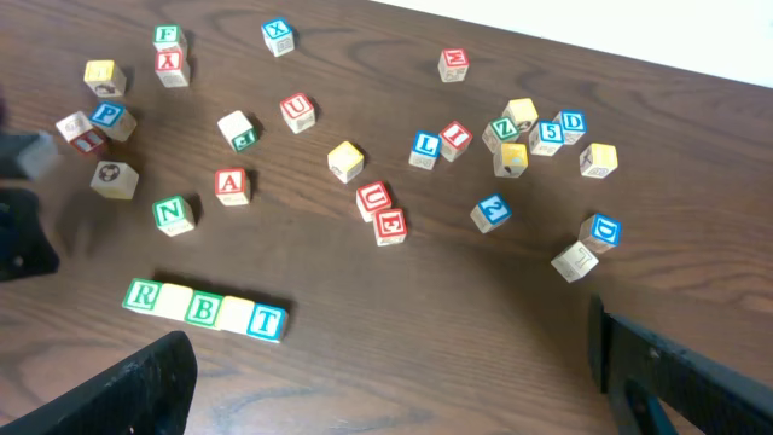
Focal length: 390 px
Prompt: which way to nudge the arm for the plain yellow-faced wooden cube located at (237, 308), left or right
Response: Left

Prompt: how far forward along the gripper's axis is the plain yellow-faced wooden cube located at (237, 308) relative to the finger tips
A rough figure will do.
Response: Around 23 centimeters

